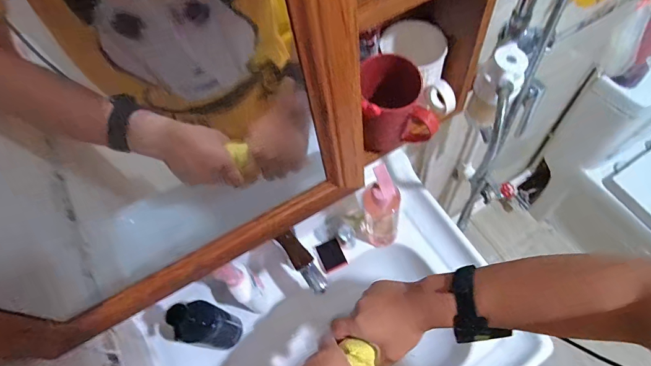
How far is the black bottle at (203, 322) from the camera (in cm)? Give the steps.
Endpoints: (165, 316), (243, 331)
Actual size: about 13.6 cm
Size in pixels = sqrt((243 - 165)^2 + (331 - 316)^2) = 79 px
Focal length: about 370 px
Depth = focal length * actual size / size in pixels = 370 * 13.6 / 79 = 63.7 cm
